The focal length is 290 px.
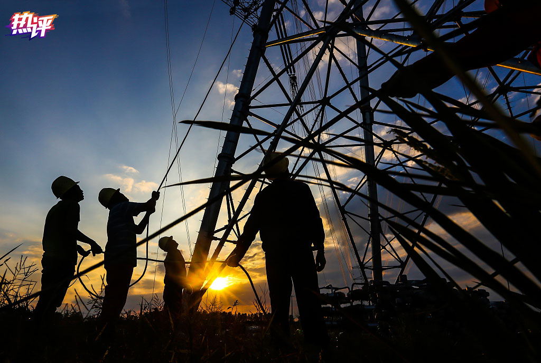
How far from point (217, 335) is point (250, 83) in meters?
4.02

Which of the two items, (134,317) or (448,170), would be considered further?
(134,317)

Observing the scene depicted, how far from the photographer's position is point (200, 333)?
6.05 feet

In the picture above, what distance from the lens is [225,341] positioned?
164cm

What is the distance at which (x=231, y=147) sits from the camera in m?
4.52

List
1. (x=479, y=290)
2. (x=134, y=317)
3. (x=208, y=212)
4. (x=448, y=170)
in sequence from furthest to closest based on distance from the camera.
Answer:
(x=479, y=290) > (x=208, y=212) > (x=134, y=317) > (x=448, y=170)

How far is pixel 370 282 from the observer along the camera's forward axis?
23.7 ft

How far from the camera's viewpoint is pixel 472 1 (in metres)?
2.94

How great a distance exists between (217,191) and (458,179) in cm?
384

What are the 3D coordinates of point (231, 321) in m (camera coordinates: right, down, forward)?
(-0.57, 2.02, 4.16)

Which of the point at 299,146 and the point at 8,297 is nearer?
the point at 299,146

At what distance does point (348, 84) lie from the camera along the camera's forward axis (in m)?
0.57

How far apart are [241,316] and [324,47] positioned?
15.2 feet

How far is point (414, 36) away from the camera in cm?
360

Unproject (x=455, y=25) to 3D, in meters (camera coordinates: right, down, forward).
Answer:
(2.40, -2.03, 3.76)

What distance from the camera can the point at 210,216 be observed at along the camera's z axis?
14.5ft

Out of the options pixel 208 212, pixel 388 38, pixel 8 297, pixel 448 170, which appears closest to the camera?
pixel 448 170

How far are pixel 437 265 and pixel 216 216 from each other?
14.0 feet

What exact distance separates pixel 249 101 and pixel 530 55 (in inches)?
139

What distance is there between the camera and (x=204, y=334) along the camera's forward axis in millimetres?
1421

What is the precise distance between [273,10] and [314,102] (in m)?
1.93

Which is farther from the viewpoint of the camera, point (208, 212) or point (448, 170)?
point (208, 212)

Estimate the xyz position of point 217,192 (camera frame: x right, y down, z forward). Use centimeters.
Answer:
(-79, 17, 430)
